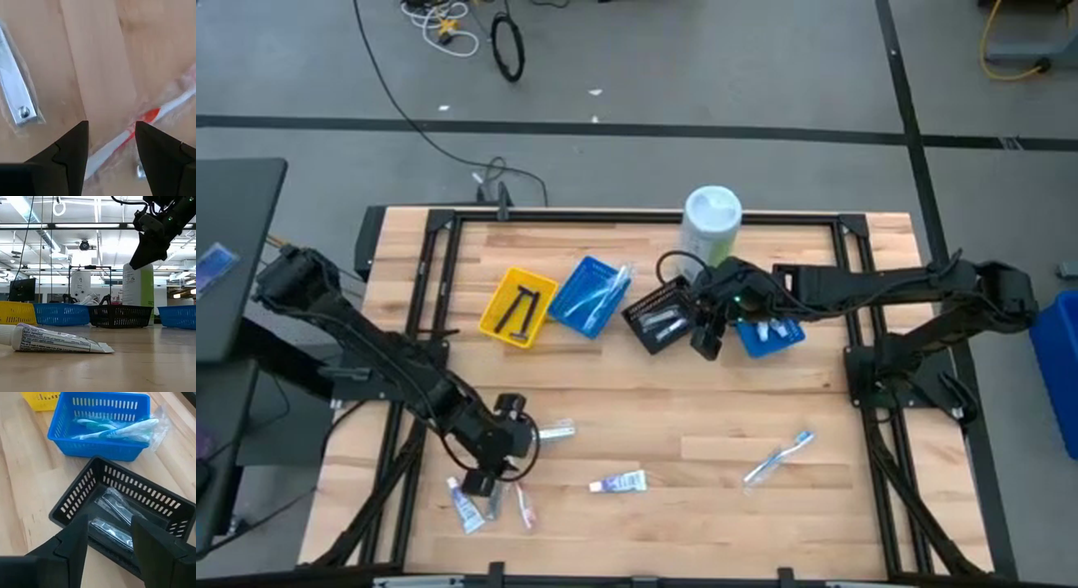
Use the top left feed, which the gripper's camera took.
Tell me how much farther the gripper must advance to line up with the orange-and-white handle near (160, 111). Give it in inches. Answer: 1.6 in
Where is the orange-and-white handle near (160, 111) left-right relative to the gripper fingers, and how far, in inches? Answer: 1.7 in right
